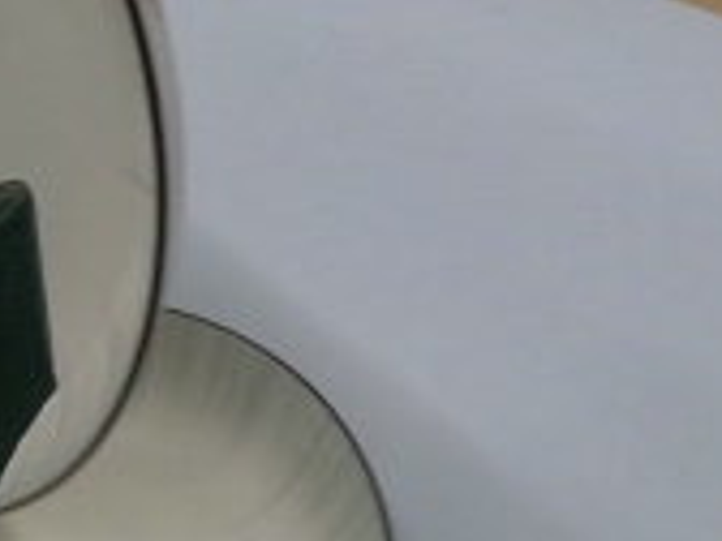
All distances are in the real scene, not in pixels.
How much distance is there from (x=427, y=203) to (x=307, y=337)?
8.0cm

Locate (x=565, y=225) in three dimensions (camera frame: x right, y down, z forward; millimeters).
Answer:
(73, -16, 332)

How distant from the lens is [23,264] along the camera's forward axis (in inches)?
3.53

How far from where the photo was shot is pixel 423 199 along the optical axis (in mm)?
346

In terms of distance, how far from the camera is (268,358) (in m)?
0.23

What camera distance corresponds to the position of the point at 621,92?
1.327ft

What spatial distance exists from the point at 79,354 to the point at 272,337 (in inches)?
4.72

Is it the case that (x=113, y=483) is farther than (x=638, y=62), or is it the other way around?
(x=638, y=62)

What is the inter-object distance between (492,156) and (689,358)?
0.399 ft

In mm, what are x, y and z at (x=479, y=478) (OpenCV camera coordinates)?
(31, 54, 250)

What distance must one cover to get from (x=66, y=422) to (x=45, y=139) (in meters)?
0.06

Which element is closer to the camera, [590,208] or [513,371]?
[513,371]

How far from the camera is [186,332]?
242 mm

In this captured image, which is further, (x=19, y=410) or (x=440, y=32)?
(x=440, y=32)

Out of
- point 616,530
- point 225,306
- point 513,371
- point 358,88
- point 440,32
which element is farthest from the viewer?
point 440,32

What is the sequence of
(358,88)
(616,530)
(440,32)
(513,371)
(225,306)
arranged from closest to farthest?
1. (616,530)
2. (513,371)
3. (225,306)
4. (358,88)
5. (440,32)

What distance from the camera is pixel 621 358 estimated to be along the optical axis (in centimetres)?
28.1

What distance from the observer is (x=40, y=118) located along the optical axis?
186 millimetres

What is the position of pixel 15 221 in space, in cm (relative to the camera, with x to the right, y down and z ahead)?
(-3.2, -0.5, 8.8)

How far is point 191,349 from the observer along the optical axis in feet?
0.79

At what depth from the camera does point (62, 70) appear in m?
0.18

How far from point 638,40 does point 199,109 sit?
212 millimetres

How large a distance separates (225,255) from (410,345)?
7.6cm
